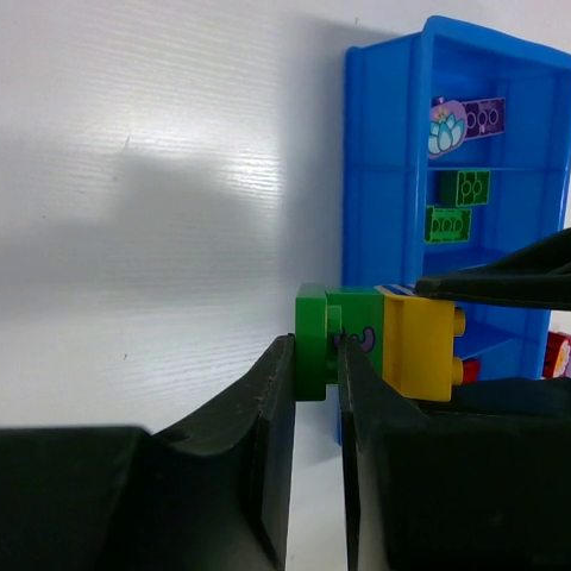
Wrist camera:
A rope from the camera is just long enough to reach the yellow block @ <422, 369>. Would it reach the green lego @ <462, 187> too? No
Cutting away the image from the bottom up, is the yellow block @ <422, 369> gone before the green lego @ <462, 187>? Yes
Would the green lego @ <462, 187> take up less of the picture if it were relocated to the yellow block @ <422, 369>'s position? No
